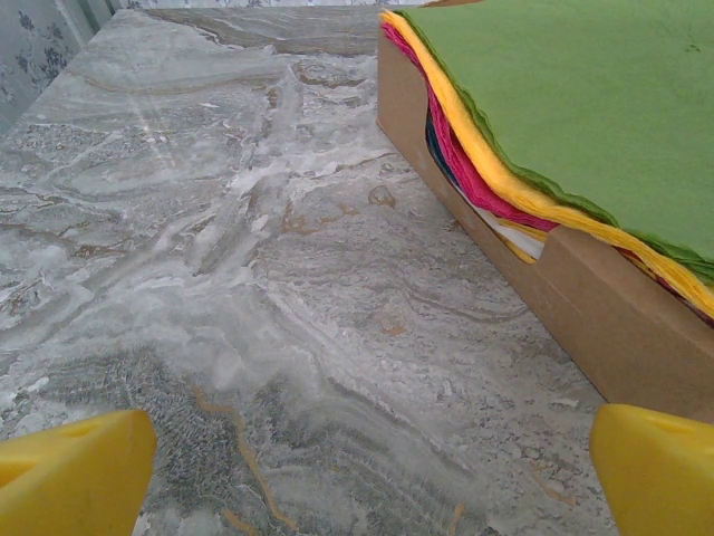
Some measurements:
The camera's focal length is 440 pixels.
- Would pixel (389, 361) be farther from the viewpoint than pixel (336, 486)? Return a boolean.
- True
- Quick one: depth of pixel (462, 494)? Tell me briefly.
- The camera is 5.4 in from pixel (462, 494).
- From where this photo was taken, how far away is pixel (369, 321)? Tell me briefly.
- I'd estimate 7.0 in.
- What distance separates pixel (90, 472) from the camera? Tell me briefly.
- Roughly 2.9 in.
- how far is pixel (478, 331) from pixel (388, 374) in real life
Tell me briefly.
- Around 1.6 in, point to point.
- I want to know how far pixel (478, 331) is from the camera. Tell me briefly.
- That's 6.8 in.
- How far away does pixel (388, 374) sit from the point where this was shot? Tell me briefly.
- I'd say 6.4 in.
